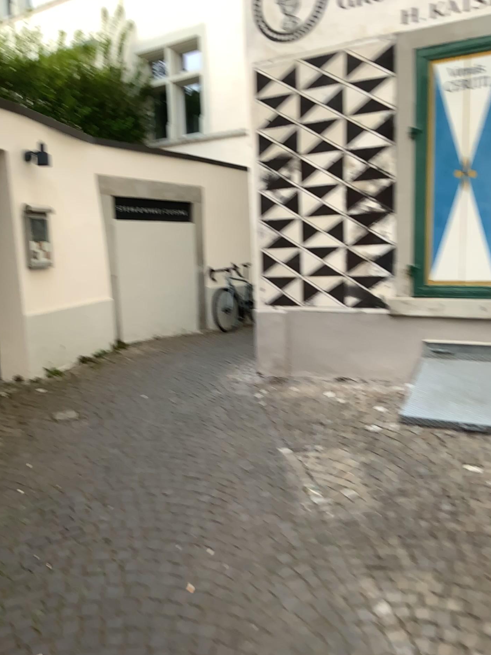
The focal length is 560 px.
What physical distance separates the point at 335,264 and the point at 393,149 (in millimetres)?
1053

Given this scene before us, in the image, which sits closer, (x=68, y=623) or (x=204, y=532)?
(x=68, y=623)

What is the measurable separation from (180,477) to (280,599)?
1.22 m

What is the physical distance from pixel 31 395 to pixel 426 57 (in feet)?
13.9

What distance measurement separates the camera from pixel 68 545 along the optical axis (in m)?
2.61

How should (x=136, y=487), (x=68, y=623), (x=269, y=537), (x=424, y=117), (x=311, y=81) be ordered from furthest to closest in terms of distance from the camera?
(x=311, y=81) → (x=424, y=117) → (x=136, y=487) → (x=269, y=537) → (x=68, y=623)

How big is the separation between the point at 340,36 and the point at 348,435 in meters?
3.28

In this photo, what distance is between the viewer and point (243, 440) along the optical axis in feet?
12.9

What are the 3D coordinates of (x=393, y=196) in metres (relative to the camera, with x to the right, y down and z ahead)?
(1.20, -1.07, 4.57)

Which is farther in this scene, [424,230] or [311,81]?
[311,81]

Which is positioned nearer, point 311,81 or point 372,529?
point 372,529

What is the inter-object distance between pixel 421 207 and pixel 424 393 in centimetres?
149

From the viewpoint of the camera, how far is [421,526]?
2752 mm

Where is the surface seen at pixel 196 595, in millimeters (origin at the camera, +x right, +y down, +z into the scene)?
(-200, 1093, 2281)

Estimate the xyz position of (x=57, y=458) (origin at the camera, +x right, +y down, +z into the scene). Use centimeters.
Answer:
(-120, 84, 358)

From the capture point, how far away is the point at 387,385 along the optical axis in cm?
472

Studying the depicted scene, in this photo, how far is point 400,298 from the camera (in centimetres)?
466

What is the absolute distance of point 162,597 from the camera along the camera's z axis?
88.8 inches

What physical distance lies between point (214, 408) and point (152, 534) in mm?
1896

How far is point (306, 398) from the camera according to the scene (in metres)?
4.74

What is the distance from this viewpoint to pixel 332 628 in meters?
2.12

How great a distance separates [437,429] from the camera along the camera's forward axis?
3.78 metres

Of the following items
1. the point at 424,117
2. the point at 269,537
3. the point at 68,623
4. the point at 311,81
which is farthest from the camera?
the point at 311,81
